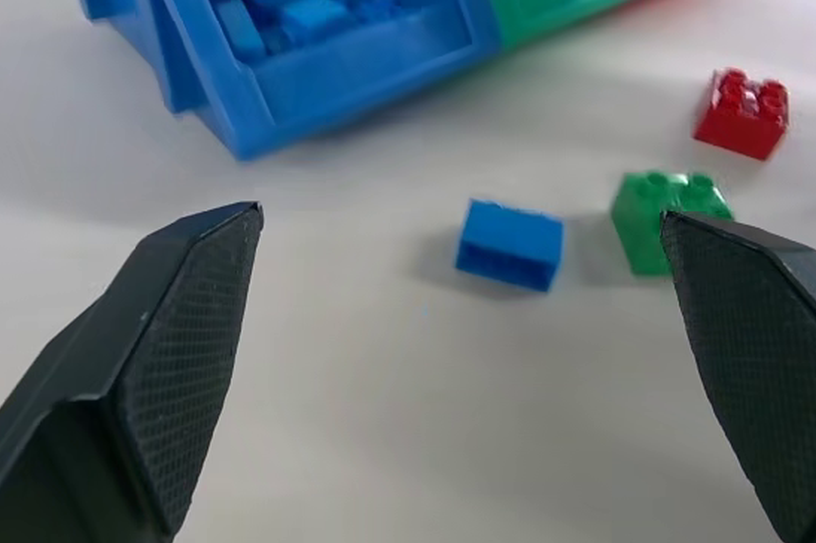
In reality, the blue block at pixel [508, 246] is three centimetres wide.
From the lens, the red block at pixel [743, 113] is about twenty-four centimetres away.
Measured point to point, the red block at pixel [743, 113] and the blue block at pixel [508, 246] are thirteen centimetres apart.
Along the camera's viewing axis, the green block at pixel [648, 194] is twenty centimetres out.
